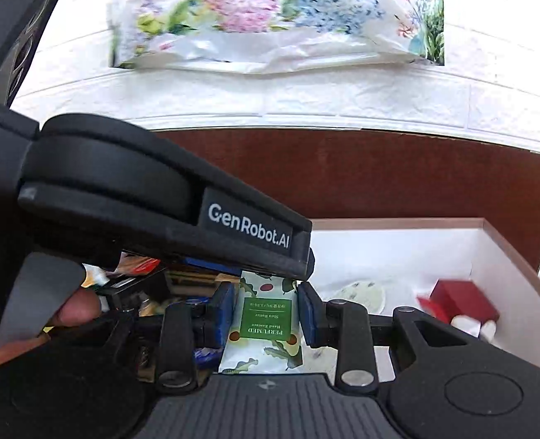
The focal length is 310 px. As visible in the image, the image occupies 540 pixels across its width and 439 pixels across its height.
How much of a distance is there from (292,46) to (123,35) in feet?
0.715

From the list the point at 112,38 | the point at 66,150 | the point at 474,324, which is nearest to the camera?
the point at 66,150

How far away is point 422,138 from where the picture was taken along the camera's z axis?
355mm

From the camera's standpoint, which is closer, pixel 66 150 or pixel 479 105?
pixel 66 150

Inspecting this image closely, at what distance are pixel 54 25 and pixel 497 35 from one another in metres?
0.724

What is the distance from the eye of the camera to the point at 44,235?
6.5 centimetres

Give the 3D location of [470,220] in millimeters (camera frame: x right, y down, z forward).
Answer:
(279, 2, 368)

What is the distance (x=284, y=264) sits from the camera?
0.093m

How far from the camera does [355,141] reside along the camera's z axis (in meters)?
0.370

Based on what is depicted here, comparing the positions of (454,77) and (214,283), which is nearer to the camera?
(454,77)

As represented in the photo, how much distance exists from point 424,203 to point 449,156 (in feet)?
0.240

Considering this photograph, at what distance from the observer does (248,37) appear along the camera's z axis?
1.094ft

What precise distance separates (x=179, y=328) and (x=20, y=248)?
50 millimetres

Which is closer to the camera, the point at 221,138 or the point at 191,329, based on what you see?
the point at 191,329

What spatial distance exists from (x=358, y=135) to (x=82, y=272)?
35.1cm

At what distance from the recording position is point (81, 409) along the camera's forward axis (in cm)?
4.1

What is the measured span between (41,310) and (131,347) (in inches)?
1.38

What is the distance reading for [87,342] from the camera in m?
0.066

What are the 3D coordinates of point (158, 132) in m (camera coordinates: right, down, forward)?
(-0.155, -0.121, 0.400)

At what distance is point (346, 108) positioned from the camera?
1.268 ft

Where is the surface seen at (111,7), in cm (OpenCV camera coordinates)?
(-22.2, -29.7, 31.9)

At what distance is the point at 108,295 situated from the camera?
1.154 feet

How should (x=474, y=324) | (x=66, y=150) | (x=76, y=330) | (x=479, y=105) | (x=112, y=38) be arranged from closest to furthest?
(x=66, y=150), (x=76, y=330), (x=474, y=324), (x=112, y=38), (x=479, y=105)
